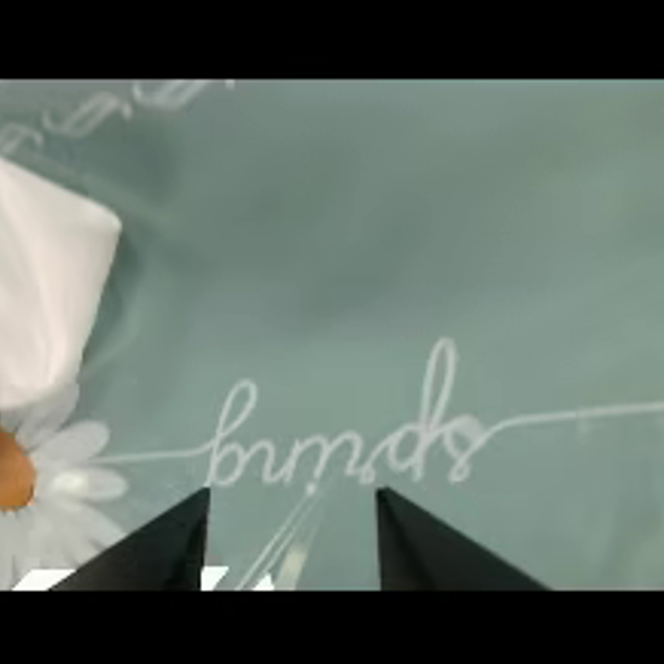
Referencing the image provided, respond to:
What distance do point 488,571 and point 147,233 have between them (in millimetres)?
168

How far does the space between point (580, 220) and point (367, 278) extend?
0.211ft

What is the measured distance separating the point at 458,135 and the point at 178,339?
0.12 metres

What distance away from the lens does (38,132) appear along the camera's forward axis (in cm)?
25.1

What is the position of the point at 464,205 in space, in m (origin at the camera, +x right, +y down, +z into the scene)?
(0.039, -0.038, 0.214)

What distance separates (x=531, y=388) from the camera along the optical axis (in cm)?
22.1

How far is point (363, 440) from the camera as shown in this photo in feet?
0.80

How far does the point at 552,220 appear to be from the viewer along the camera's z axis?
0.21 m

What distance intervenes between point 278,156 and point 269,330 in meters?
0.06

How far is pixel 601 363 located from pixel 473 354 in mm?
37

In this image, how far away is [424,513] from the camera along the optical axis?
175mm

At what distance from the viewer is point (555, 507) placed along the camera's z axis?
0.23 m

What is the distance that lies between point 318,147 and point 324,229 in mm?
25

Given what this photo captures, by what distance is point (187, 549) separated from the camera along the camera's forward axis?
15.8 cm

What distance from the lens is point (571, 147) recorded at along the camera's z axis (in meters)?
0.20

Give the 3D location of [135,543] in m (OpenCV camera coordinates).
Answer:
(-0.042, 0.046, 0.147)

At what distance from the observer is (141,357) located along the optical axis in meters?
0.27

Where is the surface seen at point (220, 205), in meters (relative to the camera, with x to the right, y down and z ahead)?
(-0.038, -0.043, 0.237)
